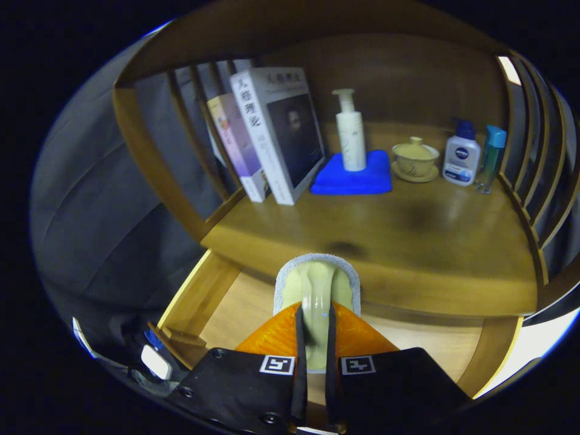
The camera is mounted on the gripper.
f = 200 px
<question>dist the countertop at (388, 241) to the books at (273, 132) in centimeters?</question>
<answer>22.8 cm</answer>
<question>dist the lidded cup at (414, 158) to the blue cloth at (351, 176) in centimeters?</question>
<answer>10.9 cm</answer>
<question>dist the pump bottle at (350, 130) to the open drawer at (231, 314) in centimeters?</question>
<answer>42.4 cm</answer>
<question>dist the point at (416, 350) to the point at (393, 191) in centimeters?</question>
<answer>28.7 cm</answer>
<question>dist the point at (469, 296) to the point at (224, 248) in centimeters?</question>
<answer>33.7 cm</answer>
<question>dist the point at (371, 118) to the point at (246, 288) in centimeters?</question>
<answer>45.6 cm</answer>
<question>please estimate depth for the lidded cup at (414, 158)
[centimeters]</question>
<answer>24.5 cm</answer>
